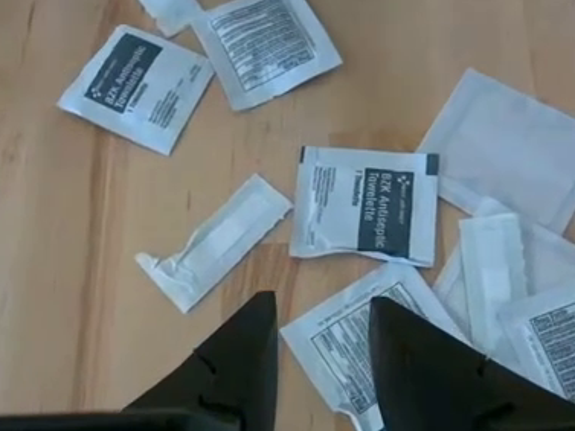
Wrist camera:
[request] camera to the creased packet at pixel [365, 215] distance pls
Tell me briefly.
[reply] Looks like 19.5 cm.
[request] distance between the creased packet at pixel [365, 215] and the plain white packet at pixel [517, 150]? Tell me briefly.
[reply] Around 6.9 cm, point to point.
[request] For a 3 cm opening, is the creased packet at pixel [365, 215] narrow enough? (Y/N)
[reply] N
[request] please estimate depth for the plain white packet at pixel [517, 150]
Tell me briefly.
[reply] 20.1 cm or so.
